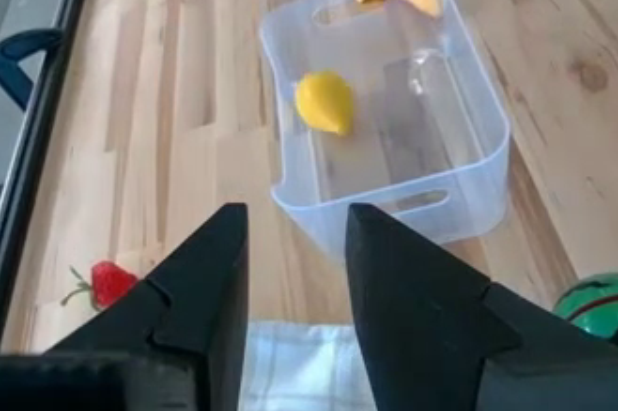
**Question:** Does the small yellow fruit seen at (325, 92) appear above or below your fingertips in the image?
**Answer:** above

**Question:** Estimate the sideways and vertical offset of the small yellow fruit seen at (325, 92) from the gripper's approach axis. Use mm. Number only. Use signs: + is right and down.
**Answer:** (45, 79)

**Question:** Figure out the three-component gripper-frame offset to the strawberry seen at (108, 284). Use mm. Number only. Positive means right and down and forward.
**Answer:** (-120, 210, 293)

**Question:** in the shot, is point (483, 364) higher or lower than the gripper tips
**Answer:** lower

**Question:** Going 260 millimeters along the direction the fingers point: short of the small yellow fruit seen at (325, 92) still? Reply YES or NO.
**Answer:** YES

